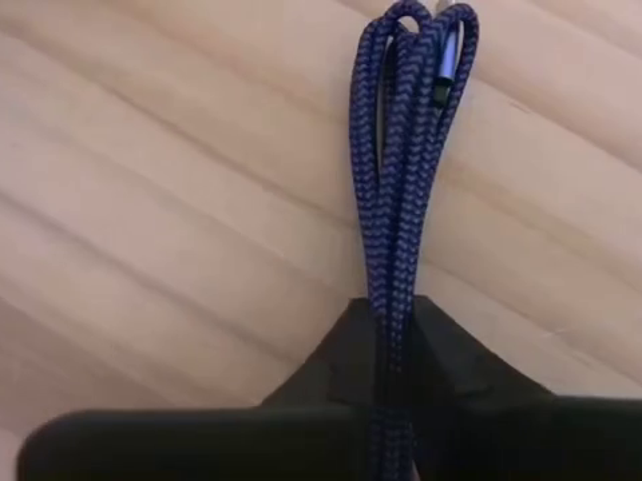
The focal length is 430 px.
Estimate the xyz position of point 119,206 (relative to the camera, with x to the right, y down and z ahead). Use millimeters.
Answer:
(-47, -8, 103)

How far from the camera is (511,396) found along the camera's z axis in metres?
0.060

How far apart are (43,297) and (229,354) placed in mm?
45

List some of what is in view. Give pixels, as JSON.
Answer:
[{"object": "dark blue braided cable", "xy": [397, 174]}]

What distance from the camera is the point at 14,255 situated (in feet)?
0.337

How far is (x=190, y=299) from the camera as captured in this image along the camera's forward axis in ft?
0.333

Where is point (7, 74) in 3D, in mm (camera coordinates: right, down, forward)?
(-74, -39, 106)

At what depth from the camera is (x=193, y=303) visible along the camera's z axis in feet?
0.333

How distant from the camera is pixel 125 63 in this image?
106mm

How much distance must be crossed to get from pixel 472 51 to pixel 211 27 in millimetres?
62

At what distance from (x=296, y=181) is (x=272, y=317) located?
0.106ft

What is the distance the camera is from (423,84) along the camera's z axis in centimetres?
9.1

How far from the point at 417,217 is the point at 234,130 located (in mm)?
48

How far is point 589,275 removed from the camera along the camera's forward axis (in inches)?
3.96

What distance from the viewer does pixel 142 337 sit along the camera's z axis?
0.101 meters
